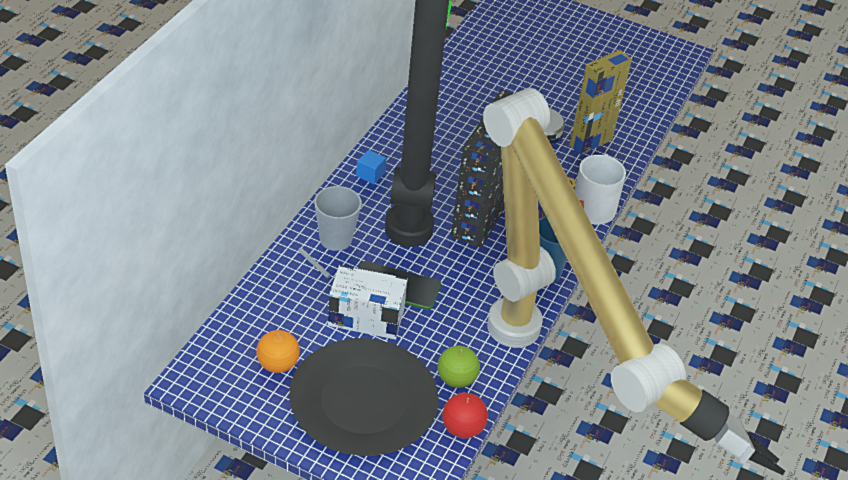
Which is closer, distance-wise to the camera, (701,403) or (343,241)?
(701,403)

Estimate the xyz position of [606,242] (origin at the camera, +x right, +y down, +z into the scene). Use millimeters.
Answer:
(481, 7, 3558)

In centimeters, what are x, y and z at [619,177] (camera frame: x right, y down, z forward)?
(35.9, -11.5, 247.6)

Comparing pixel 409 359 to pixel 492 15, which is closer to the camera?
pixel 409 359

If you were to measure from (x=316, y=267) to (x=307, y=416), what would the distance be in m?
0.33

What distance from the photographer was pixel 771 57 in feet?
13.81

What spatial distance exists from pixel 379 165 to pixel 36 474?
1068 millimetres

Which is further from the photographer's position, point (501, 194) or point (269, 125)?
point (269, 125)

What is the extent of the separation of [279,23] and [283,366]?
69.6 centimetres

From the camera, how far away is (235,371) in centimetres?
216.8

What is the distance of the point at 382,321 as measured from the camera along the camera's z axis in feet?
7.28

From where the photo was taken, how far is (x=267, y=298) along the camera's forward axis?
7.498 ft

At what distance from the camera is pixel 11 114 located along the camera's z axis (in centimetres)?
371.3

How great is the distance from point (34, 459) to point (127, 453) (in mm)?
432

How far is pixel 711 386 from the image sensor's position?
3237mm

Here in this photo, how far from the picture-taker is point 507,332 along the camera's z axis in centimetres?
223.2

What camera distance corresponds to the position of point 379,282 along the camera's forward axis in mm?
2226

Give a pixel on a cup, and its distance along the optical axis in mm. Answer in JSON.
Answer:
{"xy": [337, 216], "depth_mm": 2400}
